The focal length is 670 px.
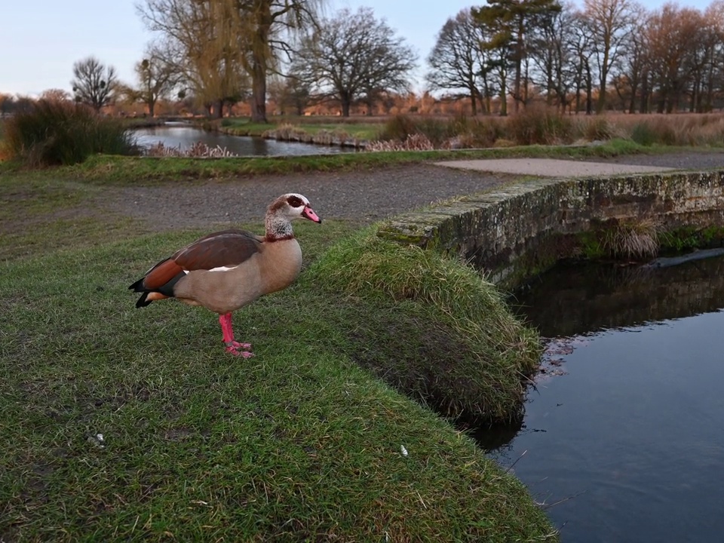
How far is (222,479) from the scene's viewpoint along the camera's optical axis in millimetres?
2729

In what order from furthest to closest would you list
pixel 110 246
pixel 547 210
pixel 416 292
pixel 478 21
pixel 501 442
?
pixel 478 21 → pixel 547 210 → pixel 110 246 → pixel 416 292 → pixel 501 442

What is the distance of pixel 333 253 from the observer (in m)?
5.82

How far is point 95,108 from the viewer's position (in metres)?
18.2

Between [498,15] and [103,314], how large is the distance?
44809 millimetres

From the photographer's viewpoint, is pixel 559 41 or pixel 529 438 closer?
pixel 529 438

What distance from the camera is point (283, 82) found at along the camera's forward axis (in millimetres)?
39809

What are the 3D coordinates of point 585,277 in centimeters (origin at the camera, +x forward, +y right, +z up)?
(893, 298, -9)

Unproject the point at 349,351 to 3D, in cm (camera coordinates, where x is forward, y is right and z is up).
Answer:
(431, -8, -51)

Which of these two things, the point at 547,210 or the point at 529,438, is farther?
the point at 547,210

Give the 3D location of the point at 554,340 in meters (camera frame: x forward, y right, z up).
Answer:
(6.60, 1.90, -0.68)

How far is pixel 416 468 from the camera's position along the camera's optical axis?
9.83 feet

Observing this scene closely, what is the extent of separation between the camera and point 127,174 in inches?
518

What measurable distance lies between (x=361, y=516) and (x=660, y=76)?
168 feet

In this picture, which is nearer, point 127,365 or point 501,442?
point 127,365

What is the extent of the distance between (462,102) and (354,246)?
1939 inches

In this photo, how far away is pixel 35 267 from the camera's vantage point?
20.0 feet

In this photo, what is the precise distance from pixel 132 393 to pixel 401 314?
7.14 feet

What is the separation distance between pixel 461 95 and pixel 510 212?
146ft

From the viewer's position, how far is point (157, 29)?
1370 inches

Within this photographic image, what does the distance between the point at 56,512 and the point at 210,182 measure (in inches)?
423

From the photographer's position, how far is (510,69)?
46820 millimetres

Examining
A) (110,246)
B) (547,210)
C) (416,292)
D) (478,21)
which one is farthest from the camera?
(478,21)
